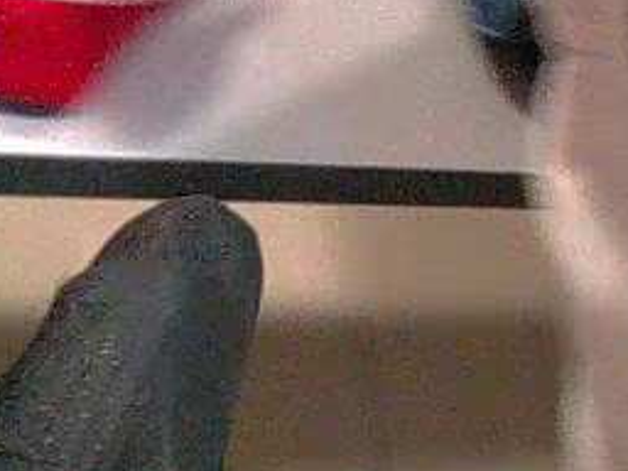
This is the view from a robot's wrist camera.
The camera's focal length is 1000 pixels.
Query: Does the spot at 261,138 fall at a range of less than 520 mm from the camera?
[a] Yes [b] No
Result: [a]
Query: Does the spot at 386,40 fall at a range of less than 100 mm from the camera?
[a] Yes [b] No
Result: [b]
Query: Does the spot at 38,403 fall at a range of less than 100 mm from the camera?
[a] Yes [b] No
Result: [a]
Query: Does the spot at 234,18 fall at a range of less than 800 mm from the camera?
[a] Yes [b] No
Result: [a]
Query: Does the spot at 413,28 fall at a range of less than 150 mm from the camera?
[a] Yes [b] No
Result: [b]
